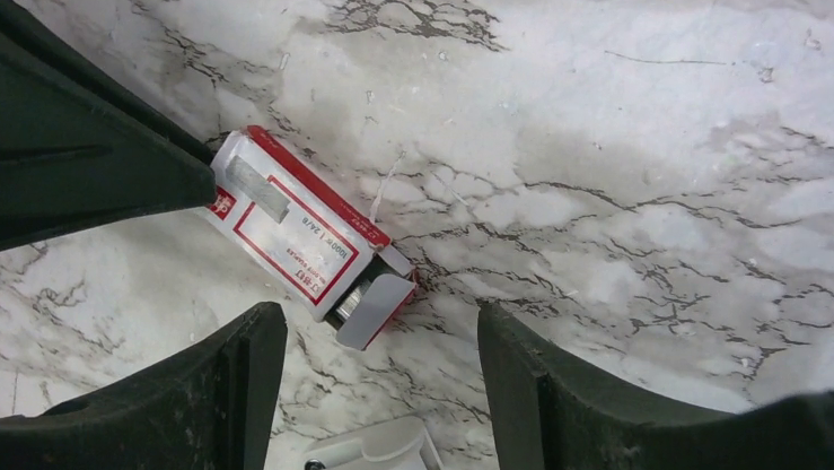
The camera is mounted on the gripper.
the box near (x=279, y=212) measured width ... 0.039 m
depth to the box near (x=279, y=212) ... 0.177 m
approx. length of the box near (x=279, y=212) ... 0.086 m
